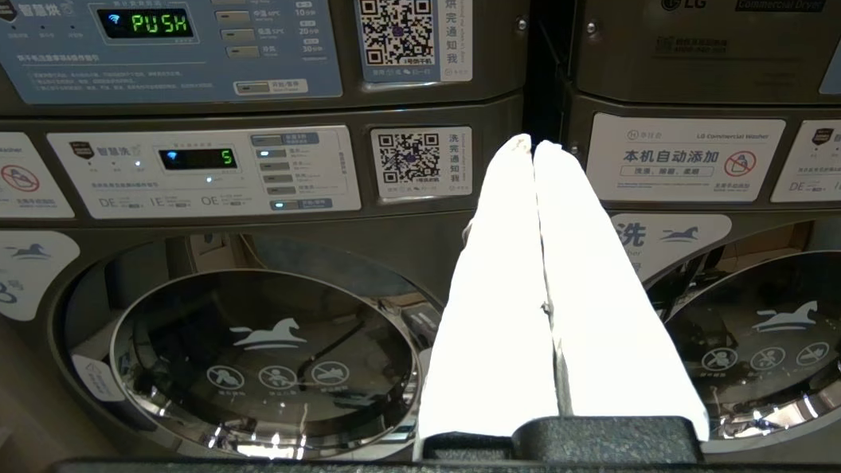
true width of the QR label at 422,155:
101mm.
